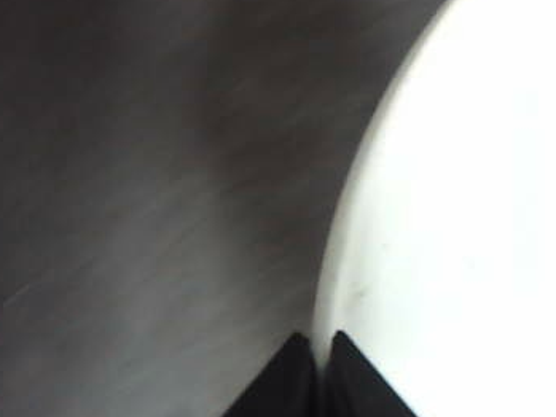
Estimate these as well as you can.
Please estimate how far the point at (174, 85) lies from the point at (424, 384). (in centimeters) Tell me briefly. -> Best guess: 13.5 cm.
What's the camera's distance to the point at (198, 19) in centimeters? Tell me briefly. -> Close to 24.1 cm.
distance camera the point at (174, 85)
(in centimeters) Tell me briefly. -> Maybe 23.7 cm.
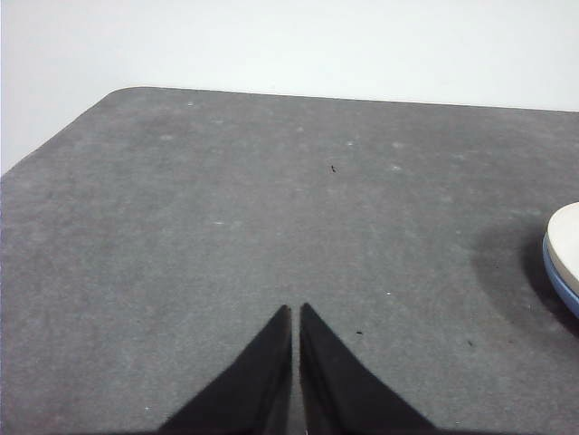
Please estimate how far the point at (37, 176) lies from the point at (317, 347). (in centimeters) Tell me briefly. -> Best guess: 42.6 cm.
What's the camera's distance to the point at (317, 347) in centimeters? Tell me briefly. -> Close to 9.4 cm.
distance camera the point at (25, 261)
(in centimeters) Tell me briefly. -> Maybe 31.1 cm.
